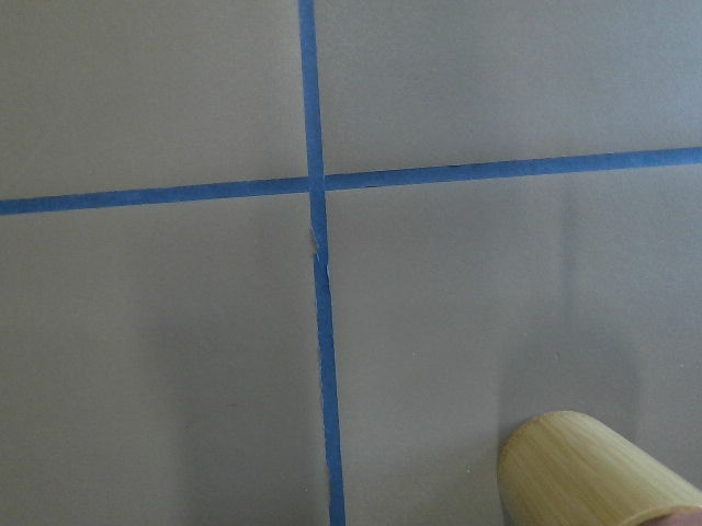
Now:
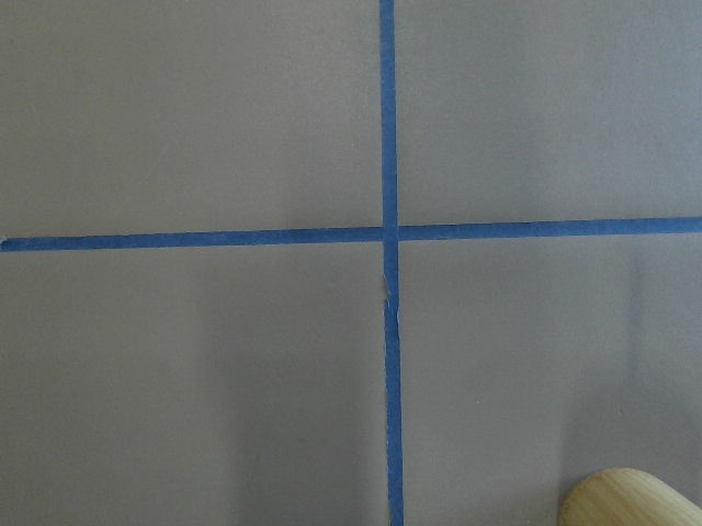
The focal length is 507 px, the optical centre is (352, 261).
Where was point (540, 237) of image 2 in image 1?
[471, 180]
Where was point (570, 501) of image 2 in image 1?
[509, 447]
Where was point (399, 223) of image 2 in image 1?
[325, 171]
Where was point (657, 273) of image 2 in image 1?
[590, 212]
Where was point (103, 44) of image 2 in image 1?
out of view
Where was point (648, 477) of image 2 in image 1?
[585, 418]
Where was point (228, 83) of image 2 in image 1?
[134, 28]
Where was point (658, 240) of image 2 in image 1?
[590, 178]
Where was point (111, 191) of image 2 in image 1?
[12, 151]
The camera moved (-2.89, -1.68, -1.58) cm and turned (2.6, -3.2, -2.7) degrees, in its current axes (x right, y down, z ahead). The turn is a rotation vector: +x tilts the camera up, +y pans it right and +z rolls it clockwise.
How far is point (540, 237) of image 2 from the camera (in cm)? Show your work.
Match in image 1: (471, 180)
Lens distortion: small
With the camera's turn undone = (471, 180) rotated by (-2.6, 3.2, 2.7) degrees = (504, 209)
Disparity in x = 504 − 540 = -36 px
Pixels from centre = 504 − 352 = 152 px
Depth = (focal length × move right − pixels from centre × move ahead) ÷ disparity = (507 × (-2.89) − 152 × (-1.58)) ÷ (-36) = (-1465.23 − (-240.16)) ÷ (-36) = -1225.07 ÷ (-36) = 34.0 cm
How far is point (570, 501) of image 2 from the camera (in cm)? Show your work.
Match in image 1: (509, 447)
Lens distortion: small
With the camera's turn undone = (509, 447) rotated by (-2.6, 3.2, 2.7) degrees = (534, 486)
Disparity in x = 534 − 570 = -36 px
Pixels from centre = 534 − 352 = 182 px
Depth = (focal length × move right − pixels from centre × move ahead) ÷ disparity = (507 × (-2.89) − 182 × (-1.58)) ÷ (-36) = (-1465.23 − (-287.56)) ÷ (-36) = -1177.67 ÷ (-36) = 32.7 cm
